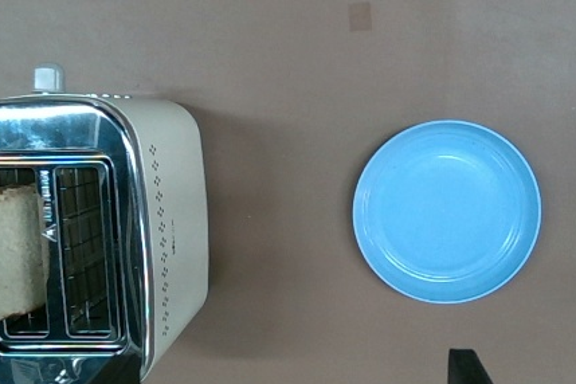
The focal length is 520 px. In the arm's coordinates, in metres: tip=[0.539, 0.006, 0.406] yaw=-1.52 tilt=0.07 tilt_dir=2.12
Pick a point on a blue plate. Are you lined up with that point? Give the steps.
Blue plate: at (447, 202)
Spot straight below the gripper: (345, 177)
Offset right in the picture ≈ 0.110 m
Offset up in the picture ≈ -0.027 m
Picture right, in the arm's axes = (cos(yaw), sin(yaw)) = (cos(-1.52), sin(-1.52)) = (0.051, -0.999)
Picture up, in the arm's axes = (-sin(yaw), cos(yaw)) = (0.999, 0.051)
Move = offset right · picture right + offset up · picture up = 0.110 · (0.051, -0.999) + (-0.027) · (0.999, 0.051) = (-0.021, -0.111) m
Goal = tip + move = (0.539, 0.006) + (-0.021, -0.111) = (0.518, -0.105) m
Length of the move = √((-0.021)² + (-0.111)²) = 0.113 m
Lined up (within 0.02 m)? 0.113 ≥ 0.02, so no
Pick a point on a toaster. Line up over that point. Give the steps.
Toaster: at (113, 161)
Spot straight below the gripper: (345, 177)
Offset right in the picture ≈ -0.173 m
Offset up in the picture ≈ 0.040 m
Picture right, in the arm's axes = (cos(yaw), sin(yaw)) = (cos(-1.52), sin(-1.52)) = (0.051, -0.999)
Picture up, in the arm's axes = (-sin(yaw), cos(yaw)) = (0.999, 0.051)
Move = offset right · picture right + offset up · picture up = -0.173 · (0.051, -0.999) + 0.040 · (0.999, 0.051) = (0.031, 0.175) m
Goal = tip + move = (0.539, 0.006) + (0.031, 0.175) = (0.570, 0.181) m
Length of the move = √(0.031² + 0.175²) = 0.178 m
Lined up to begin with (within 0.02 m)? 0.178 ≥ 0.02, so no
